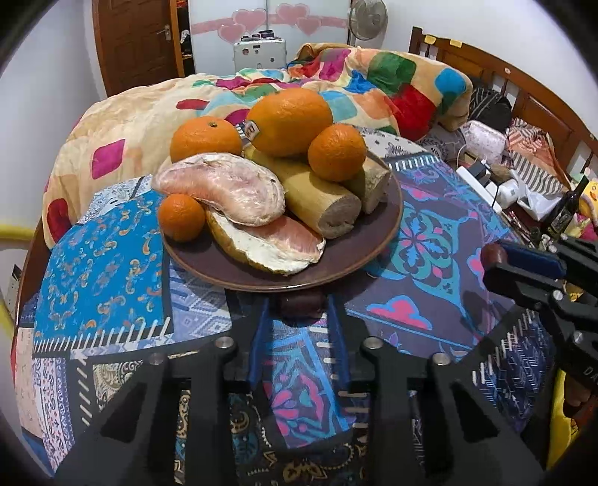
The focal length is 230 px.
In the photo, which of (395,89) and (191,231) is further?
(395,89)

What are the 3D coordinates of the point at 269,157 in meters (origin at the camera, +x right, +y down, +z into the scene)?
(-0.022, -0.062, 0.162)

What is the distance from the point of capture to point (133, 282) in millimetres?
139

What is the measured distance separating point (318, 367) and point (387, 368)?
0.179ft

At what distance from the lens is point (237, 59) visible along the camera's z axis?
3.797 ft

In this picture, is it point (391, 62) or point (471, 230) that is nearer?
point (471, 230)

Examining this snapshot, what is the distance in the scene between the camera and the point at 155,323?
0.121 m

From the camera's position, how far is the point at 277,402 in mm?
96

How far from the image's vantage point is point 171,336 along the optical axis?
0.384 feet

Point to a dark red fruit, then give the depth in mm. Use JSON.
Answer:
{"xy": [300, 304], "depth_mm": 121}

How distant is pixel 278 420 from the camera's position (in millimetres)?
90

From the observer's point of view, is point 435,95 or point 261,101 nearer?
point 261,101

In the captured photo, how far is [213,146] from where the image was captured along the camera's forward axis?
161 mm

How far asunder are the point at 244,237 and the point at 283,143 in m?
0.065

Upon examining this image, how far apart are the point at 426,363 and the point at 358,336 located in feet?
0.100

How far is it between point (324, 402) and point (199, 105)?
1.913ft

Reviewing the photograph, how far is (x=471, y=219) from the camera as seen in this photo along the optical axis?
7.05 inches

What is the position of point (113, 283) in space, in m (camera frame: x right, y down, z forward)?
(-0.150, 0.034, 0.137)
